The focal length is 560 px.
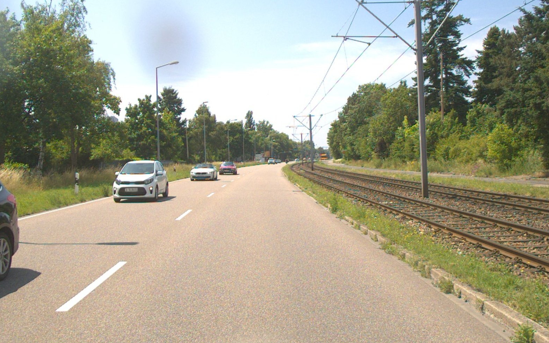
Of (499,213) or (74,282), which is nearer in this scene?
(74,282)

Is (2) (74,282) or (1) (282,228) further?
(1) (282,228)

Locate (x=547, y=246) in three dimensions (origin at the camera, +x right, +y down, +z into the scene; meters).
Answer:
(4.59, 1.21, 9.56)

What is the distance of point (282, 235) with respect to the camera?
11.1 meters

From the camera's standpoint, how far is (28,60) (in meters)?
31.0

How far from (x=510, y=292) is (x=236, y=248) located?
188 inches

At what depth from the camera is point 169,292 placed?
649 centimetres

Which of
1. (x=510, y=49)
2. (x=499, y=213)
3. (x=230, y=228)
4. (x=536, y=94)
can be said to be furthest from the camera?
(x=510, y=49)

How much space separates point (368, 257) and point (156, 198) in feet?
46.9

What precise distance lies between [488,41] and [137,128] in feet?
162

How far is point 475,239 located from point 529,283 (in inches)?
149

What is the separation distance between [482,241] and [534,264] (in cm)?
183

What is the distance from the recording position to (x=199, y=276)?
7.31 metres

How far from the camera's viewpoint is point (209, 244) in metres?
10.0

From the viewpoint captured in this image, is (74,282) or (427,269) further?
(427,269)

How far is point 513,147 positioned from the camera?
134 ft

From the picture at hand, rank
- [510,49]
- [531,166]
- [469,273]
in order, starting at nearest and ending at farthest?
[469,273], [531,166], [510,49]

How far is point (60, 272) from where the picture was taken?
7590mm

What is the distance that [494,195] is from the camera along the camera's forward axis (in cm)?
2043

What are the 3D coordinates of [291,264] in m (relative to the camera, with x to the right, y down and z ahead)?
(0.25, 1.28, 8.12)

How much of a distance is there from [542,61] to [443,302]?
107 ft

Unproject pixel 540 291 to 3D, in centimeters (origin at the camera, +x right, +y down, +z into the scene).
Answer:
(275, 118, 588)

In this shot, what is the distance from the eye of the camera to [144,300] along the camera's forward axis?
6147mm
